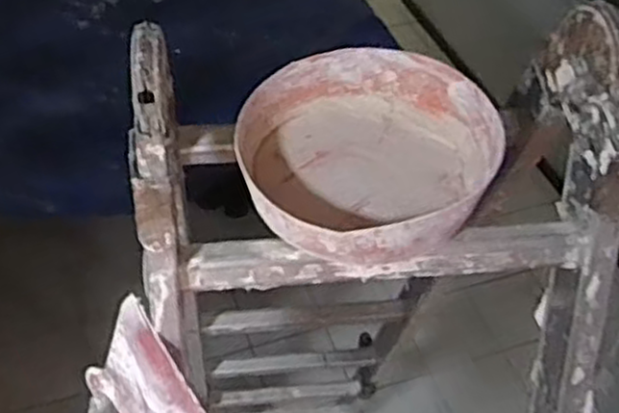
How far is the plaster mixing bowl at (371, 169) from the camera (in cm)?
63.5
